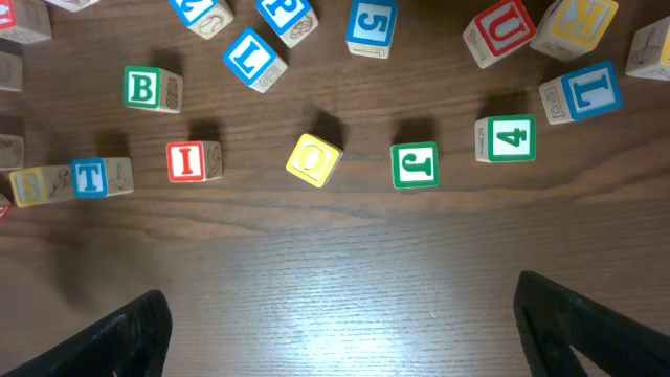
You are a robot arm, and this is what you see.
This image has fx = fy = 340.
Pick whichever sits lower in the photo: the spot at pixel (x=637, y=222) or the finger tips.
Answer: The finger tips.
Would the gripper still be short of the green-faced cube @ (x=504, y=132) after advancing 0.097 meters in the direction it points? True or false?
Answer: True.
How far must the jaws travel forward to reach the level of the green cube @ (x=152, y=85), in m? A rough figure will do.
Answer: 0.19 meters.
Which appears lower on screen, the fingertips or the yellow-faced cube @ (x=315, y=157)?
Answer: The fingertips.
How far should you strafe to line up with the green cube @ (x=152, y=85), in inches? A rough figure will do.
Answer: Left 5 inches.
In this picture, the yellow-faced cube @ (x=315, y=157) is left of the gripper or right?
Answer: Left.
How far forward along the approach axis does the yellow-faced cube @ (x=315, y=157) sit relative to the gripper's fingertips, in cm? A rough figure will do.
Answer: 15 centimeters.
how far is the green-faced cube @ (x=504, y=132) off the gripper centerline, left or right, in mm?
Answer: Right 112 millimeters.
